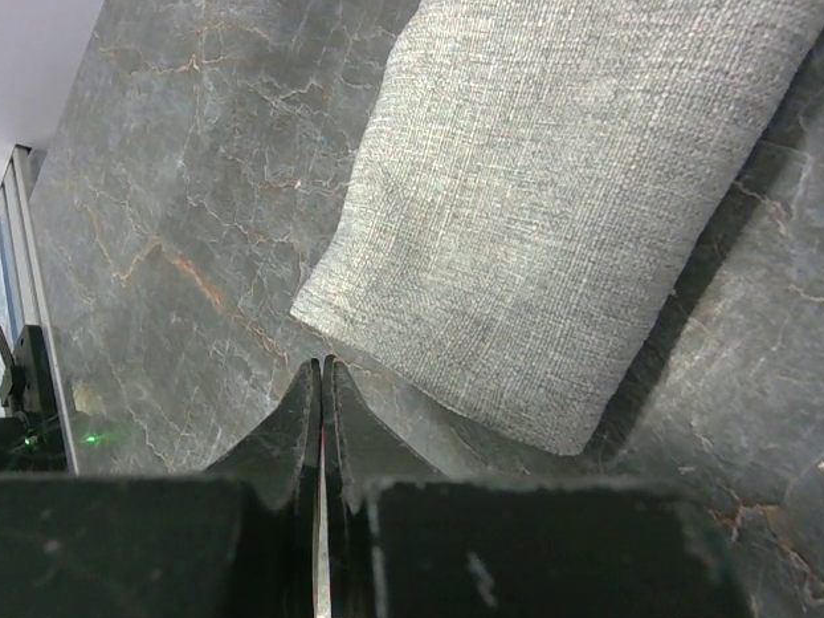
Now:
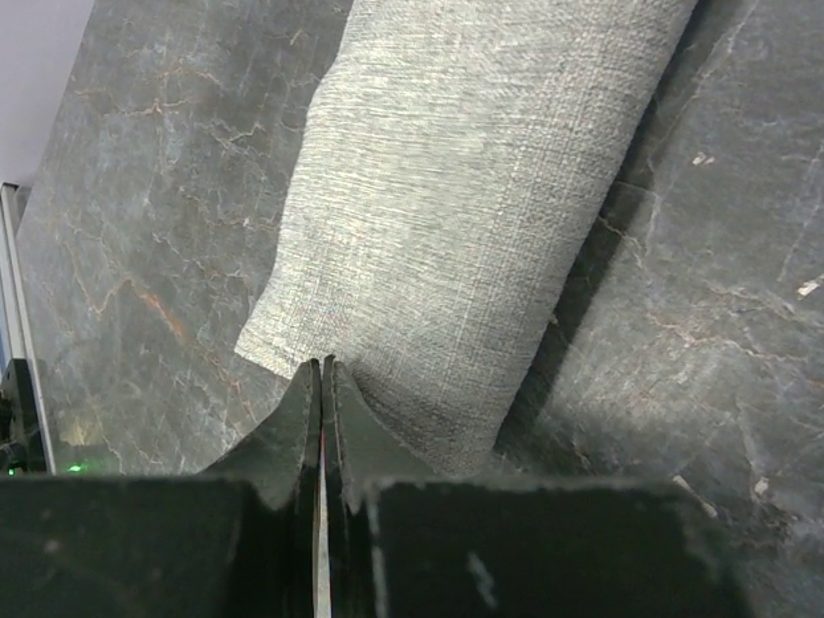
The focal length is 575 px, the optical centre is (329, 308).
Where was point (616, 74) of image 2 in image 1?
[787, 10]
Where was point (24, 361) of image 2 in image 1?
[38, 328]
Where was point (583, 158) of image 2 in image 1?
[737, 106]
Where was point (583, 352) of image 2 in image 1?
[707, 325]
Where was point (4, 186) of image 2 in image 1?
[16, 148]
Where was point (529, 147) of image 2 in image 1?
[672, 94]
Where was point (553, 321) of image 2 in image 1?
[672, 292]
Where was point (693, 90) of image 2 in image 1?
out of view
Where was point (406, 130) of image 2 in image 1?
[512, 79]
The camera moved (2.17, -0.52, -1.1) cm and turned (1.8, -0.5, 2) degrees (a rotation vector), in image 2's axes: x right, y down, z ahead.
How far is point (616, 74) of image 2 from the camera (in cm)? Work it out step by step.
Match in image 1: (787, 10)
Lens distortion: small
Corrected for the turn = (787, 10) rotated by (-1.8, 0.5, -2) degrees = (778, 15)
Parallax in x = 778 - 616 = 162 px
Pixels from centre = 778 - 329 = 449 px
Depth = (focal length × move right - pixels from centre × move ahead) / parallax = (575 × 2.17 - 449 × (-1.1)) / 162 = (1247.75 - (-493.9)) / 162 = 1741.65 / 162 = 10.8 cm
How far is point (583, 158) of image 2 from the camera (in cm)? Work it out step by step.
Match in image 1: (737, 106)
Lens distortion: small
Corrected for the turn = (737, 106) rotated by (-1.8, 0.5, -2) degrees = (733, 111)
Parallax in x = 733 - 583 = 150 px
Pixels from centre = 733 - 329 = 404 px
Depth = (focal length × move right - pixels from centre × move ahead) / parallax = (575 × 2.17 - 404 × (-1.1)) / 150 = (1247.75 - (-444.4)) / 150 = 1692.15 / 150 = 11.3 cm
